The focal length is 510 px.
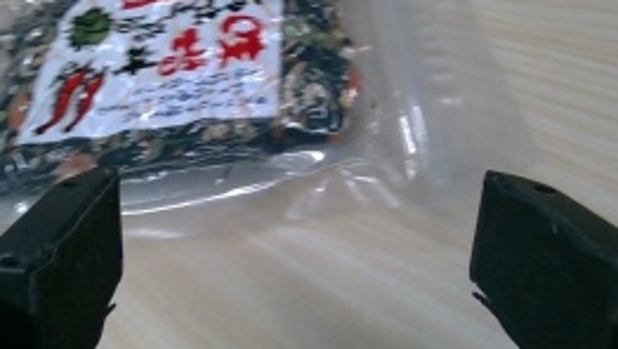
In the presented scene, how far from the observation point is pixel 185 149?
197 millimetres

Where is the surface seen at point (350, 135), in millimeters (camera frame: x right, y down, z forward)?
(15, -15, 197)

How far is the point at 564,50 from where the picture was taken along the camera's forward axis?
0.685ft

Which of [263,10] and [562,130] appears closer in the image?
[562,130]

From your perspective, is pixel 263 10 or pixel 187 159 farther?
pixel 263 10

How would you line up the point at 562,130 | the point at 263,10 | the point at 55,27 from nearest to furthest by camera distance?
the point at 562,130 → the point at 263,10 → the point at 55,27

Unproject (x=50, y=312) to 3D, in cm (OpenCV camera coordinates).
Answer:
(-3.4, 1.8, 6.4)

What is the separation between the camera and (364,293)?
169 mm

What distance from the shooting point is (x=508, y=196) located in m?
0.09

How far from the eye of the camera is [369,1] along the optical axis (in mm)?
237

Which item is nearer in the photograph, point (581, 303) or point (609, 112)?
point (581, 303)

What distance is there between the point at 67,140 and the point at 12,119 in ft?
0.13

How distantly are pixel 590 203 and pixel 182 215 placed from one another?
0.14m

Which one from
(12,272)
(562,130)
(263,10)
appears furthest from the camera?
(263,10)

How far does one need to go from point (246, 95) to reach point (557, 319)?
147 millimetres

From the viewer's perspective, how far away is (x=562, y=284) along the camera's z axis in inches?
3.15

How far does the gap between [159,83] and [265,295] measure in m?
0.10

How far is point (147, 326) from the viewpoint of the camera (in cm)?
17.3

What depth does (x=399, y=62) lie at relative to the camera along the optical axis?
0.706ft

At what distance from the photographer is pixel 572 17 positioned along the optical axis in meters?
0.22

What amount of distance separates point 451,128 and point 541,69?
0.143 feet

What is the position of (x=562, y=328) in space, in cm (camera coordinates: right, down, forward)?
(3.7, 2.2, 8.0)

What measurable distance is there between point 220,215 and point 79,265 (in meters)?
0.12
